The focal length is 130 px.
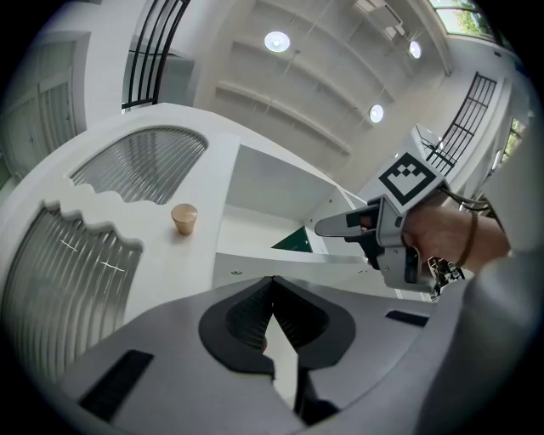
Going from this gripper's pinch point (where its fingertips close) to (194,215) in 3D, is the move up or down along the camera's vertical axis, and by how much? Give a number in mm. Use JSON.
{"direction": "up", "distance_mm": 54}

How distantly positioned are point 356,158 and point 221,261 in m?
5.788

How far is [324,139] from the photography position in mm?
4028

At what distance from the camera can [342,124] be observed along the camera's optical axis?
3.525 meters

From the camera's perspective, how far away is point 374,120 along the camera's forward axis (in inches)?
105.72

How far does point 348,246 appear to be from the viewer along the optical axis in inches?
14.55

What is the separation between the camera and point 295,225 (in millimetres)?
588

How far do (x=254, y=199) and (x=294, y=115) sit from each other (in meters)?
4.356

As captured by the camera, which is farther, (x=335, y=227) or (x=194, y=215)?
(x=335, y=227)

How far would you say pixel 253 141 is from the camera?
1.208 meters

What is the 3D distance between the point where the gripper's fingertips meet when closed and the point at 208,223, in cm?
8.2

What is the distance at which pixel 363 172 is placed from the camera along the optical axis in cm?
425.7

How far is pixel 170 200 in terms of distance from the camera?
112 millimetres

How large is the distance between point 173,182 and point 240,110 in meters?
4.471

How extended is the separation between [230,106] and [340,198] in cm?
438.1

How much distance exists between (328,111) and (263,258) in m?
5.049

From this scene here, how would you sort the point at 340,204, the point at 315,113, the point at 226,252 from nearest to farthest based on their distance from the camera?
the point at 226,252 → the point at 340,204 → the point at 315,113

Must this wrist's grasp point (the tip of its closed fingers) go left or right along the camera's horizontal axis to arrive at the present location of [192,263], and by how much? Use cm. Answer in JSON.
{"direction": "left", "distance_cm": 6.9}

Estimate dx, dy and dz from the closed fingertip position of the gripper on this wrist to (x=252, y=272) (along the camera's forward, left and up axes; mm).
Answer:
(55, 33, -23)

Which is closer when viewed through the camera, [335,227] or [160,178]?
[160,178]

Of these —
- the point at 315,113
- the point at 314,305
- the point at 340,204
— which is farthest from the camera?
the point at 315,113

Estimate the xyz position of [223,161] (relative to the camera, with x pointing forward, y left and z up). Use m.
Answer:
(0.201, 0.080, 0.092)

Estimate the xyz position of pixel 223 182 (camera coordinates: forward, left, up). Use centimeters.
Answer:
(16.8, 6.5, 4.7)

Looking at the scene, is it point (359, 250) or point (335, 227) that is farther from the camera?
point (359, 250)

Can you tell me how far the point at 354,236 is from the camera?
159 mm

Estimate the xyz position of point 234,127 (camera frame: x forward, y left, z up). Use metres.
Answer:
(1.328, 0.432, 1.069)

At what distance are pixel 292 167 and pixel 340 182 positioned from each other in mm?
5630
